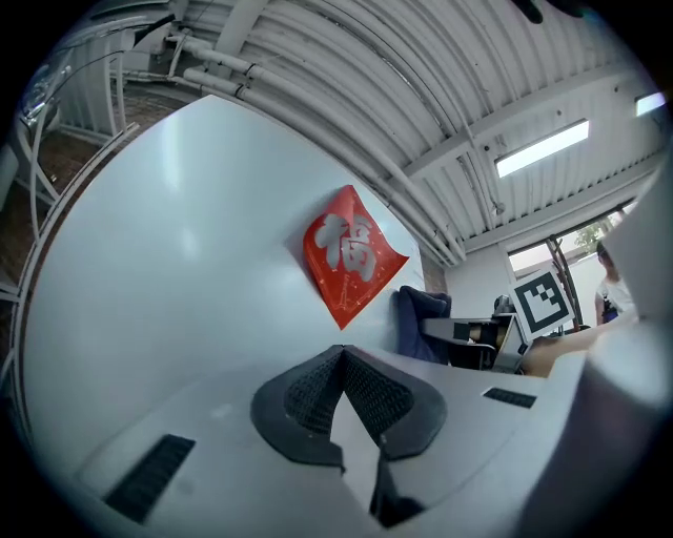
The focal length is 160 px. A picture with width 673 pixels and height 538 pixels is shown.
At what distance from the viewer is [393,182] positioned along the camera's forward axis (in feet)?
4.94

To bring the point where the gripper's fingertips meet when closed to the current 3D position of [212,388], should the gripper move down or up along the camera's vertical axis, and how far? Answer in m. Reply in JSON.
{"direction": "down", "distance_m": 0.024}

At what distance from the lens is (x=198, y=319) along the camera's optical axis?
0.260ft

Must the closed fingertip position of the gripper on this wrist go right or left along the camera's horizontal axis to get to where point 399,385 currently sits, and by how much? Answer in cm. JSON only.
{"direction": "right", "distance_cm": 1.8}

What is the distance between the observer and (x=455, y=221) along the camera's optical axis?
81.26 inches

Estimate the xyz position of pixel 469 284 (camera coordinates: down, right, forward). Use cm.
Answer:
(26.7, 216.8, 224.3)

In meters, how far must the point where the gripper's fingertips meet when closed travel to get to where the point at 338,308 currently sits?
0.04

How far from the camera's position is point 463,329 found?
0.15 meters

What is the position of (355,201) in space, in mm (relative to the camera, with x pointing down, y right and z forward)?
(-100, 23, 224)

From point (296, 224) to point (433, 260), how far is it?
2.80m

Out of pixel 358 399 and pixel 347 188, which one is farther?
pixel 347 188

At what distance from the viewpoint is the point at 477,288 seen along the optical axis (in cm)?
211.3

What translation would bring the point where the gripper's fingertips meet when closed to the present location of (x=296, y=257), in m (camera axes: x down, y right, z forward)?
(-0.063, -0.048, 0.030)

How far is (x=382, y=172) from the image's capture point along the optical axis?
149.3cm

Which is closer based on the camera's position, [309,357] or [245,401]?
[245,401]

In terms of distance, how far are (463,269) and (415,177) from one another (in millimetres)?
1992

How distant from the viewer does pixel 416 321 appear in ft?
0.69

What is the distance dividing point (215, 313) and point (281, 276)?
5.7cm

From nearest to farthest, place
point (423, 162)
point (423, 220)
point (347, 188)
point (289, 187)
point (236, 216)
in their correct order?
point (236, 216), point (289, 187), point (347, 188), point (423, 162), point (423, 220)

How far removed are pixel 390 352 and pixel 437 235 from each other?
215.4 cm

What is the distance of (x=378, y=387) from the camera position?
0.230 ft

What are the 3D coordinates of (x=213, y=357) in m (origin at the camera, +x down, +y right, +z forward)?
(0.058, -0.081, 0.079)

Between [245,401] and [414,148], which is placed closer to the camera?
[245,401]

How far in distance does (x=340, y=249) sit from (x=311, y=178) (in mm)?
102

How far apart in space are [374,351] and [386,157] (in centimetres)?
134.4

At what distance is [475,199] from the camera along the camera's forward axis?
1.66 m

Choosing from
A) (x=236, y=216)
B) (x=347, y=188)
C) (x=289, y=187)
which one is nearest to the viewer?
(x=236, y=216)
